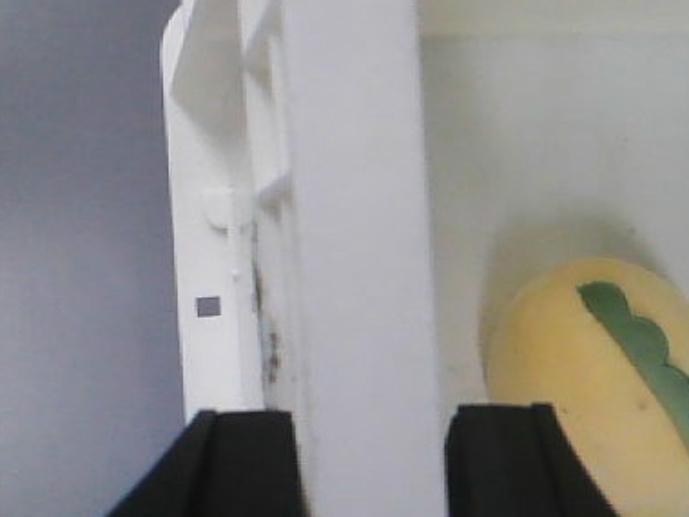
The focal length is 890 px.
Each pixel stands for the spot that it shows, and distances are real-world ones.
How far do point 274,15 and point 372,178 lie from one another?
2.3cm

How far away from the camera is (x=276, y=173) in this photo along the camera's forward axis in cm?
12.5

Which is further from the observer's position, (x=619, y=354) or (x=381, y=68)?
(x=619, y=354)

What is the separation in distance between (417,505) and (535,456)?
13 millimetres

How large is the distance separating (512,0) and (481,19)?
0.02 meters

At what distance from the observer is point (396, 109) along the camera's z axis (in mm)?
93

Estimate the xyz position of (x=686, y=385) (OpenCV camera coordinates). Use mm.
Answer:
(105, 39, 275)

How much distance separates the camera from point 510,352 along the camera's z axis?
290mm

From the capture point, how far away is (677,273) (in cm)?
33.5

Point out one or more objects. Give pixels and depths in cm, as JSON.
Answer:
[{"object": "yellow egg", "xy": [613, 392], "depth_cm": 27.2}]

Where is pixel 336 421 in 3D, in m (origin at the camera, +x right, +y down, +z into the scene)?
(-0.001, 0.016, 0.090)

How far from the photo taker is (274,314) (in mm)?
147

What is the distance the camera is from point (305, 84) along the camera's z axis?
0.09 metres

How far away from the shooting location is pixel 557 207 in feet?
1.11

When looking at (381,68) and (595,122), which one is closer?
(381,68)

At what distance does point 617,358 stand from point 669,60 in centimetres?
13.6

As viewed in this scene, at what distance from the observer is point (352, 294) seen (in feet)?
0.30
